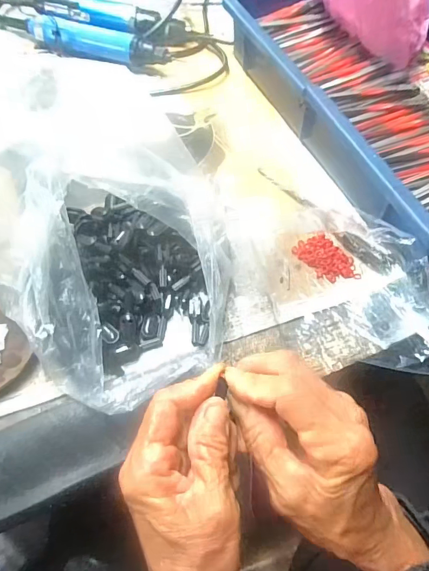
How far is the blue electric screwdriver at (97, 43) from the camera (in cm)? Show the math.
Opposite edges: (26, 28), (167, 60)
Real size parallel to the image plane: about 19.2 cm
Size in pixels = sqrt((167 - 26)^2 + (60 - 28)^2) = 145 px
Focal length: about 410 px
Distance = focal length * real size / size in pixels = 410 * 19.2 / 145 = 54.3 cm
